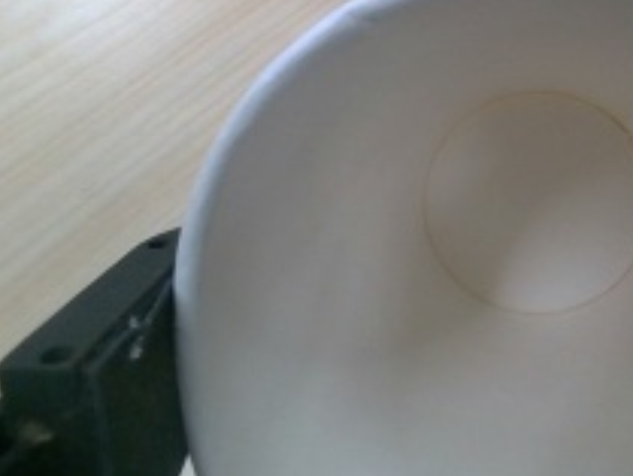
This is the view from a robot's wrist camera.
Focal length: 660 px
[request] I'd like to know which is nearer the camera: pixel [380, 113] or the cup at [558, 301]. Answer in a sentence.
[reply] Of pixel [380, 113] and the cup at [558, 301], the one in front from the camera's view is pixel [380, 113].
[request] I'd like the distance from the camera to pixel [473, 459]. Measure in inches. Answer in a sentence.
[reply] The camera sees pixel [473, 459] at a depth of 4.1 in.
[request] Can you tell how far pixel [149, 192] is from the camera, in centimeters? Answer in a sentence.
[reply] In this image, the depth of pixel [149, 192] is roughly 25.4 cm.
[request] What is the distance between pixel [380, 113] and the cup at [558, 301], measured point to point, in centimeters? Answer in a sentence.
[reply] Going straight from pixel [380, 113] to the cup at [558, 301] covers 7.7 cm.
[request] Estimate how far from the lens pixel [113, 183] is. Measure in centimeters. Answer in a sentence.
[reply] Seen from the camera, pixel [113, 183] lies at a depth of 25.7 cm.
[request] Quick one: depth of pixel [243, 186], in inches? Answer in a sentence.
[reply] Pixel [243, 186] appears at a camera distance of 3.2 in.
